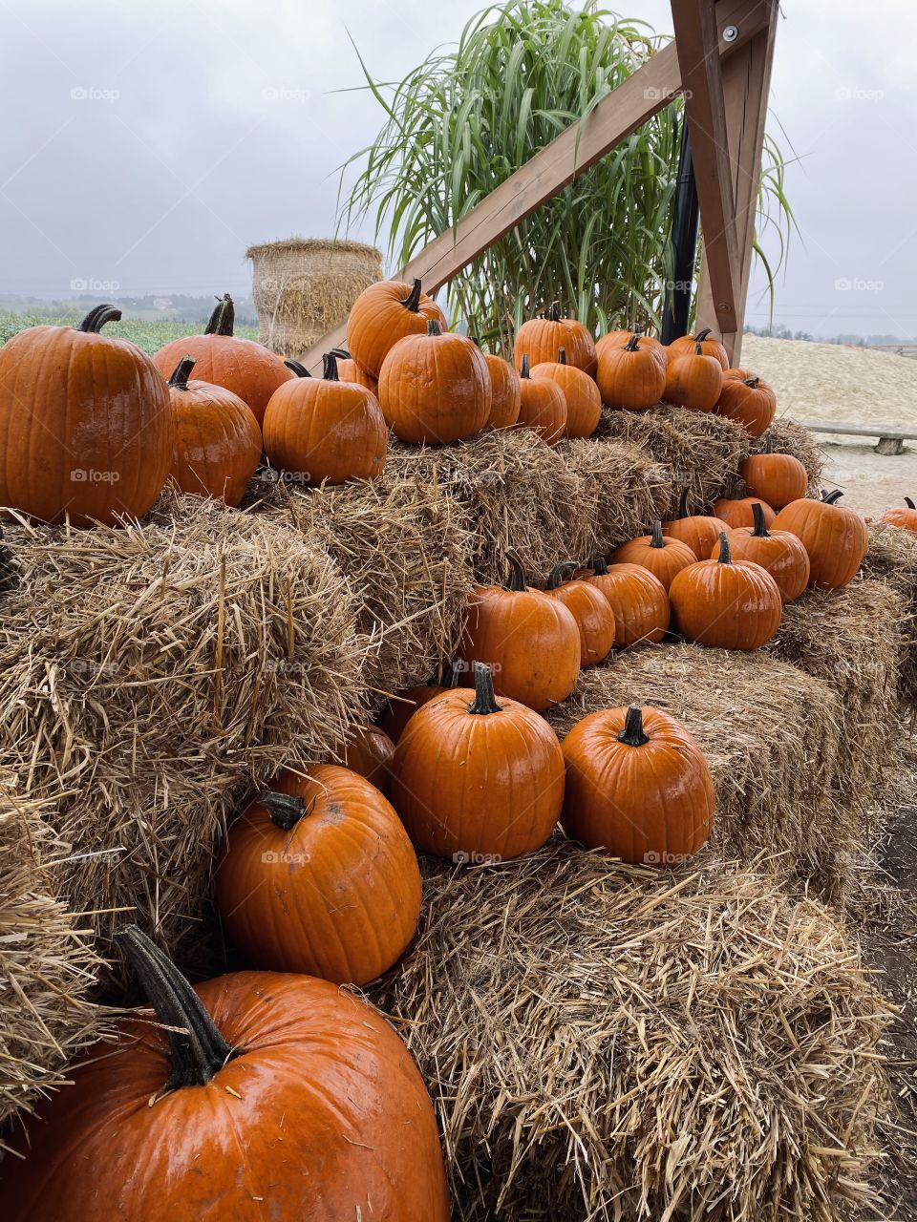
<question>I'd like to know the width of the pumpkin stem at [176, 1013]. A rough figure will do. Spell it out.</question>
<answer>four centimetres</answer>
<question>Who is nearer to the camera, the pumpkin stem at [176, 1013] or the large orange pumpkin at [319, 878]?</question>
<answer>the pumpkin stem</answer>
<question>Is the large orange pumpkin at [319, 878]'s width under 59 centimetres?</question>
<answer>yes</answer>
